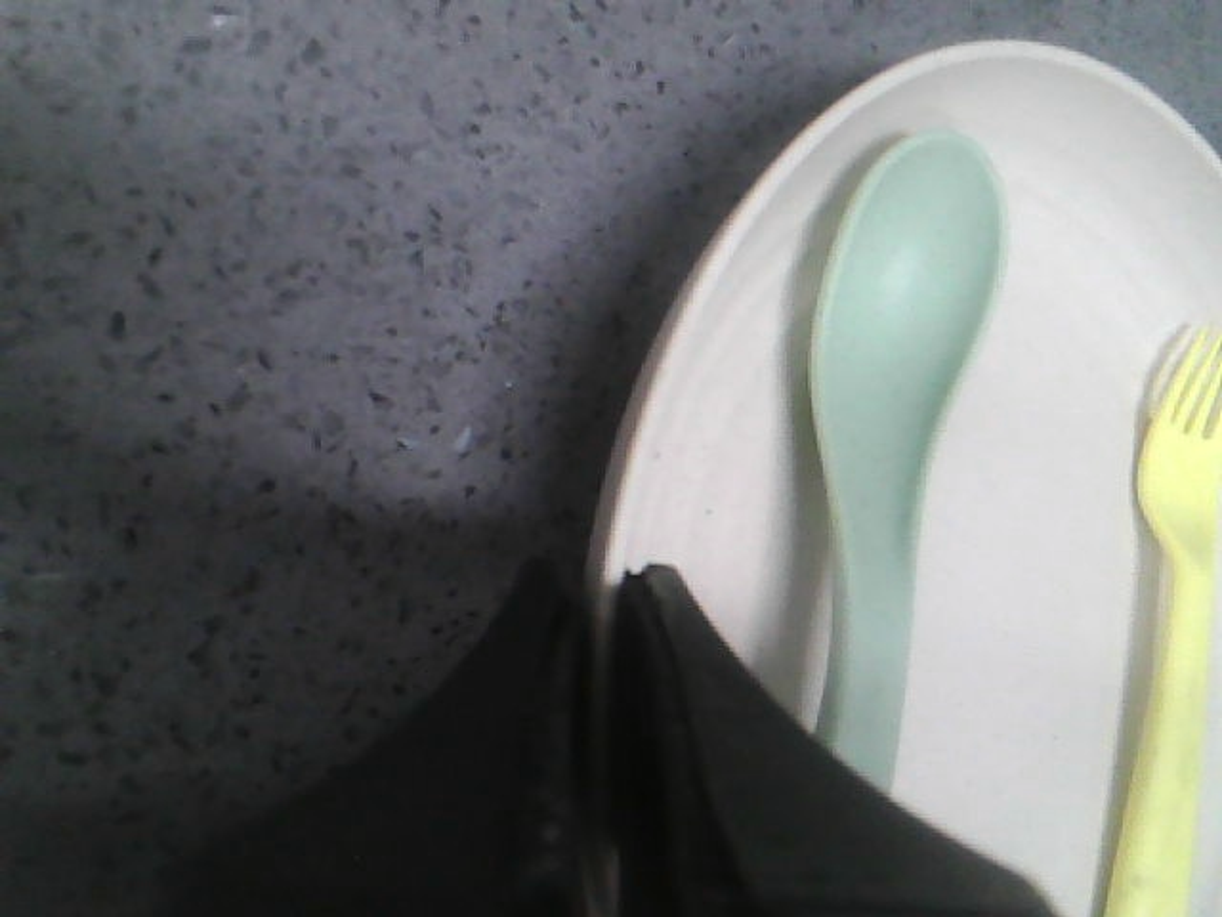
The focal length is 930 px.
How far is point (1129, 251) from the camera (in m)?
0.210
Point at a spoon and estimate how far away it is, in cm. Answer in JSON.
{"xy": [913, 262], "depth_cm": 17.6}
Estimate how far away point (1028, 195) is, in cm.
19.6
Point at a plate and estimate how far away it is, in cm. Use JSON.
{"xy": [1037, 562], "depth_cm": 19.9}
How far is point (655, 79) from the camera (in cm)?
16.8
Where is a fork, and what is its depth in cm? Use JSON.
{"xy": [1180, 453], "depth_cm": 22.1}
